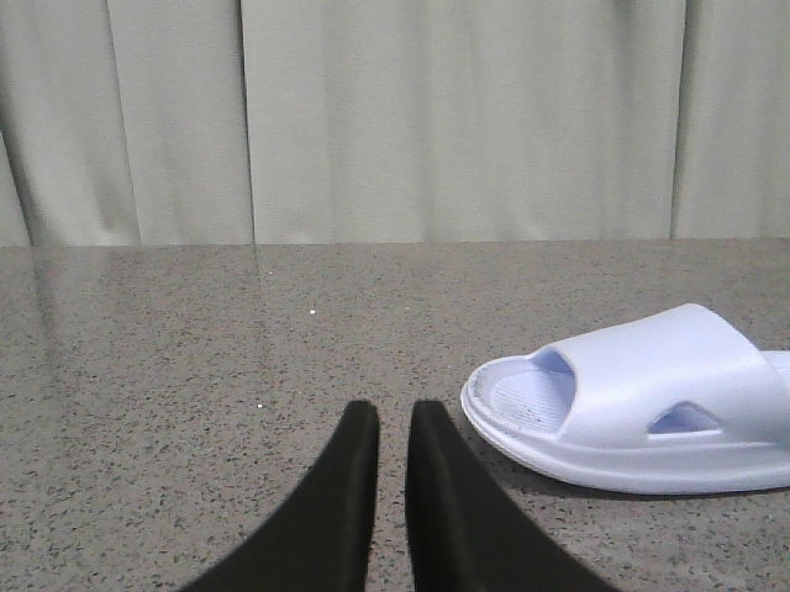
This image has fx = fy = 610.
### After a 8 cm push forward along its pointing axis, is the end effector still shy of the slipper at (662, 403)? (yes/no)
yes

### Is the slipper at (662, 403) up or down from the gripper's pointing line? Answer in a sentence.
In the gripper's own frame, pointing straight at the slipper at (662, 403) requires the gripper to move down.

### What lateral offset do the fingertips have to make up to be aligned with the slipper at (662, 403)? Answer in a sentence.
Taken left-right from the claw, the slipper at (662, 403) is located 11.2 cm to the right.

